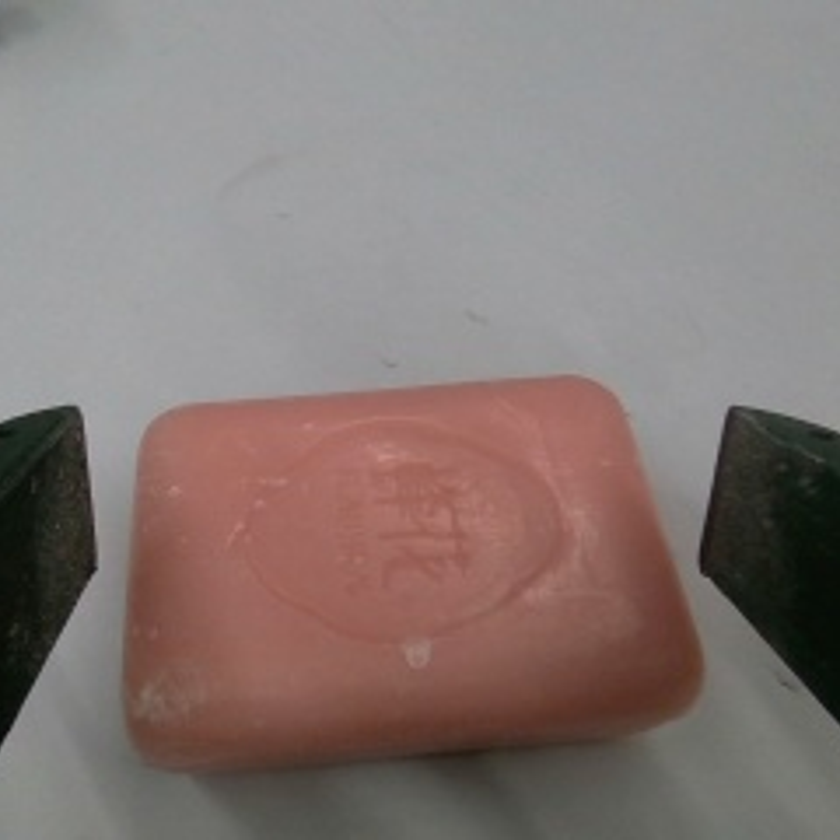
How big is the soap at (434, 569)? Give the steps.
Physical size ≈ 7.5 cm
Edges: (128, 594), (666, 551)
Size in pixels = √((666 - 128)² + (594 - 551)²) = 540 px
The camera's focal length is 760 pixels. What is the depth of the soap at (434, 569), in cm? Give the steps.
Distance from the camera = focal length · physical size / size in pixels = 760 · 7.5 / 540 = 10.6 cm
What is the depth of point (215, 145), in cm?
19.8
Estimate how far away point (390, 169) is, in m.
0.190
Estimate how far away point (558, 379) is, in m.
0.122
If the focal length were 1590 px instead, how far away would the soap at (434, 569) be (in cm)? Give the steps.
Distance from the camera = focal length · physical size / size in pixels = 1590 · 7.5 / 540 = 22.1 cm
